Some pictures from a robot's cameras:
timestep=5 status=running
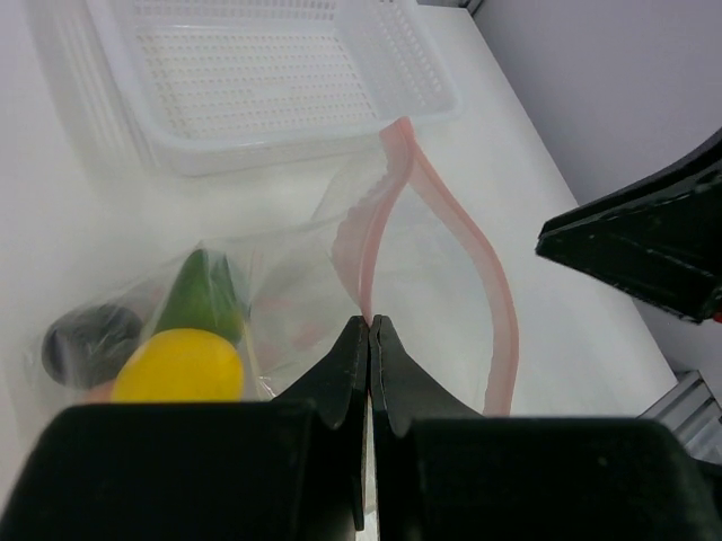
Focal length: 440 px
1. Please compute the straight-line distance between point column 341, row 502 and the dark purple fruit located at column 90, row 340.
Looks like 361 mm.
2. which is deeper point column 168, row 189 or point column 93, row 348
I think point column 168, row 189.
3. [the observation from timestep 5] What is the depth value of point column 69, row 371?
Maybe 335 mm.
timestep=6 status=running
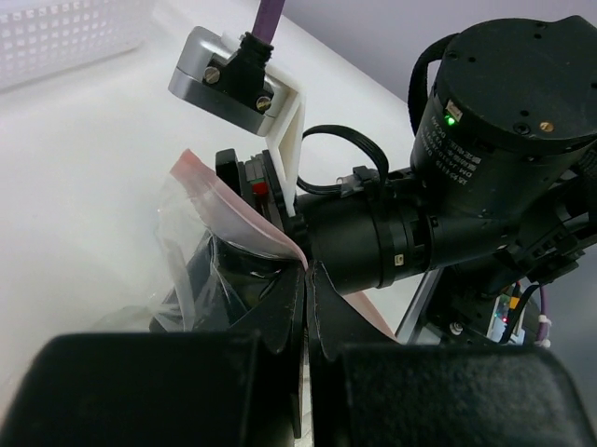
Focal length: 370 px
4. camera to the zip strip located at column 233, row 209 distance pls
I'd estimate 139 mm.
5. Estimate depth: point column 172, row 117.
The depth is 412 mm.
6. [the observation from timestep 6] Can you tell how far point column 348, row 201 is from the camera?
Maybe 178 mm.
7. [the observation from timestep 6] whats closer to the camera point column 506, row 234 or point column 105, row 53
Point column 506, row 234 is closer to the camera.
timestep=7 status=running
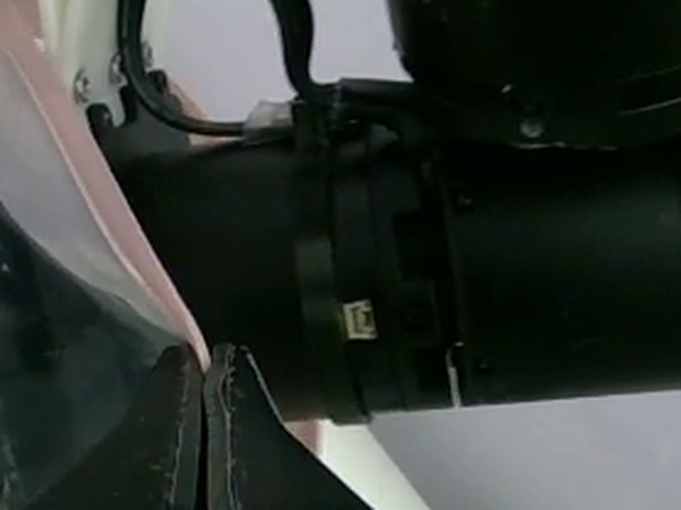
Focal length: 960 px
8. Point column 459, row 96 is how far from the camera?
Close to 147 mm.
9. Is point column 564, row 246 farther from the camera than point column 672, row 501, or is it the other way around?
point column 672, row 501
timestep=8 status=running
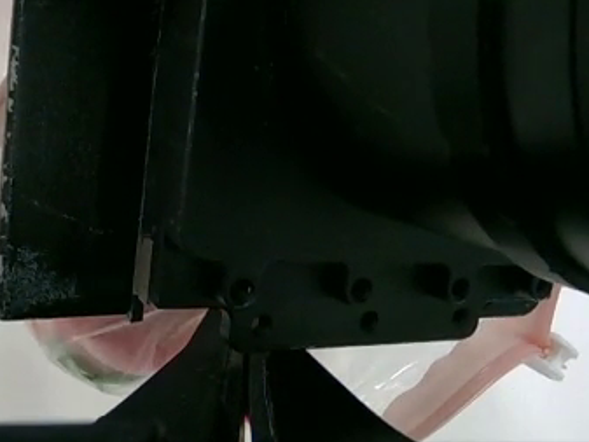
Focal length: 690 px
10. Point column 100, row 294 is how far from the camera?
Depth: 105 mm.
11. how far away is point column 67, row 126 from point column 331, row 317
I get 48 mm.
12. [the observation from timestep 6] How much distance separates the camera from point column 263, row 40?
Close to 120 mm.
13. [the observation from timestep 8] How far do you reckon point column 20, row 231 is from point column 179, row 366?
Best guess: 30 mm.
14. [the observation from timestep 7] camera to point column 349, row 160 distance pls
It's about 170 mm away.
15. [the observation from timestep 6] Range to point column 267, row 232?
Close to 134 mm.
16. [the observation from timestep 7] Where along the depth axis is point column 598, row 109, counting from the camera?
Approximately 138 mm.
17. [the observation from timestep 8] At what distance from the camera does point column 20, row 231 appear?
Roughly 97 mm from the viewpoint.
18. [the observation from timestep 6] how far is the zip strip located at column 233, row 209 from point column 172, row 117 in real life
They're about 320 mm apart.
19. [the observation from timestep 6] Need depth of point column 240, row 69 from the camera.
The depth is 122 mm.
